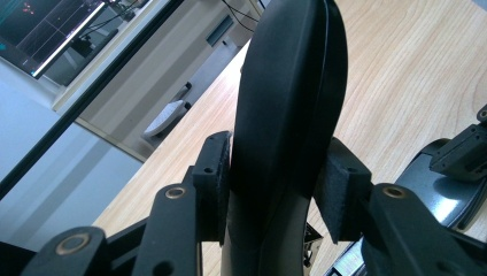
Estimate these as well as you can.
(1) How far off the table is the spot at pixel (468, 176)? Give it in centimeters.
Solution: 2.4 cm
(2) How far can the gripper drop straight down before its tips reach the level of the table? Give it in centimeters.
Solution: 15.0 cm
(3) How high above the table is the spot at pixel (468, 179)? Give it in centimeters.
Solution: 2.0 cm
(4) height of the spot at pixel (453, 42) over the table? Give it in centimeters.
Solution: 0.0 cm
